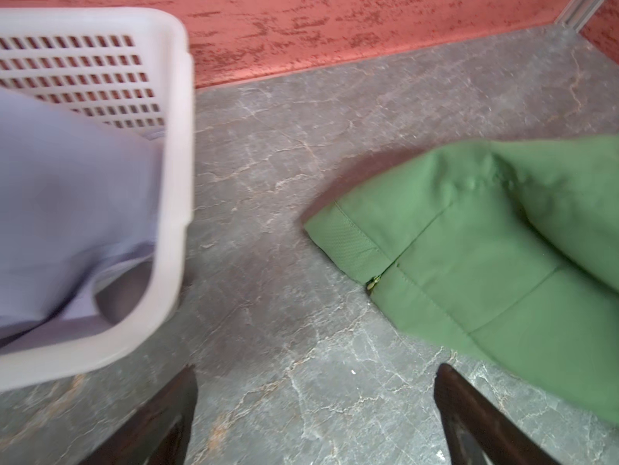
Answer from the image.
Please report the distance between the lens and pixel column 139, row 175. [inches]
About 6.5 in from the camera.

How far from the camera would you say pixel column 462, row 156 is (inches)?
Roughly 7.5 in.

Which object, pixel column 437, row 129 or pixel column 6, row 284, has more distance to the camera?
Looks like pixel column 437, row 129.

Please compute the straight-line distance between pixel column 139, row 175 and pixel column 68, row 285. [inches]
Roughly 2.7 in.

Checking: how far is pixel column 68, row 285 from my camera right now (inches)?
It's about 5.9 in away.

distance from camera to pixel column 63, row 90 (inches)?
Somewhere near 9.8 in.

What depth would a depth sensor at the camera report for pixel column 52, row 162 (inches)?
Depth: 4.8 in.

